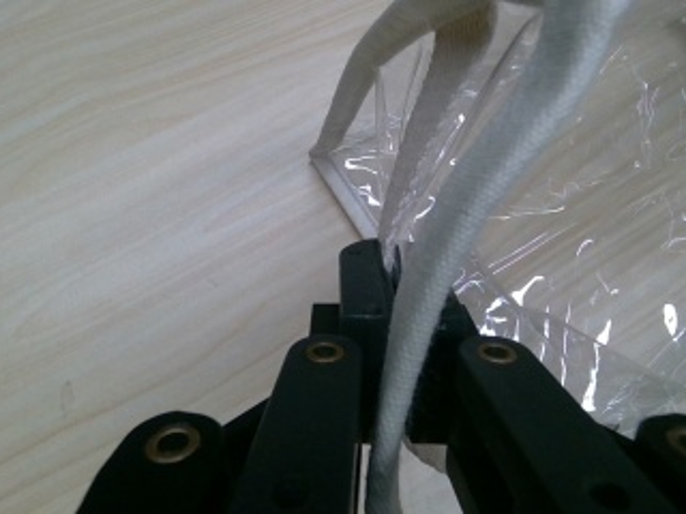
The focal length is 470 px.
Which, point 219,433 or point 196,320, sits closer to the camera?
point 219,433

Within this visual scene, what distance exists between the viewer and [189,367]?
22.2cm

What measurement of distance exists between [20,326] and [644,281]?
316 mm

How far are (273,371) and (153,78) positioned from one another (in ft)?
0.564

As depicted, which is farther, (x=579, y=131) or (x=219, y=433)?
(x=579, y=131)

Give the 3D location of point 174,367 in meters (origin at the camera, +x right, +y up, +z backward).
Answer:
(-0.080, -0.053, -0.221)

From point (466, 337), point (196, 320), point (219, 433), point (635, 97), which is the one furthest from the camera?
point (635, 97)

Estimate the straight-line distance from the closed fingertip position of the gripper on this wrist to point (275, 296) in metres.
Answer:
0.127

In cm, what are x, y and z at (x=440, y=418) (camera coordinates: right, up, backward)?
(1.8, -3.0, -8.5)

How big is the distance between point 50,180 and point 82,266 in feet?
0.164

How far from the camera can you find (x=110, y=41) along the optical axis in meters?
0.258

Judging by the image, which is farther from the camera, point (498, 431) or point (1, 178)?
point (1, 178)

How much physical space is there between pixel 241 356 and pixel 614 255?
0.202m

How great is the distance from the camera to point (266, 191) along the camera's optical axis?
0.244m

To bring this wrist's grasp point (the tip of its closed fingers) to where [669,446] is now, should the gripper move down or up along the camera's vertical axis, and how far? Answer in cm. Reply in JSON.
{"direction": "down", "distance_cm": 1.6}

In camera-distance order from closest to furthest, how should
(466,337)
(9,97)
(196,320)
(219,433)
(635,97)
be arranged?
(219,433) → (466,337) → (196,320) → (9,97) → (635,97)

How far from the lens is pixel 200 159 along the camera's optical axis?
0.246 metres

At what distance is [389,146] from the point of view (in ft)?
0.837

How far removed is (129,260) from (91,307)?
0.029m

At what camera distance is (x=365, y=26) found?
0.271 metres

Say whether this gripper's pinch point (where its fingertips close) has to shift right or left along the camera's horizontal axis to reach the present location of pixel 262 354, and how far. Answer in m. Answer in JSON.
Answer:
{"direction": "left", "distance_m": 0.049}

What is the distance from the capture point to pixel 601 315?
0.240m

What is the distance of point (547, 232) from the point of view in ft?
0.815

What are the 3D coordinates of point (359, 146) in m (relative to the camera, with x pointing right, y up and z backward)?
(0.009, 0.060, -0.253)

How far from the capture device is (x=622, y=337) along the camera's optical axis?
0.238 meters

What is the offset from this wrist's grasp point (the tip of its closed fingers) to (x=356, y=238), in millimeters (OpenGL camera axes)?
(-2, 17, -129)

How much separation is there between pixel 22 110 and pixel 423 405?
0.267 metres
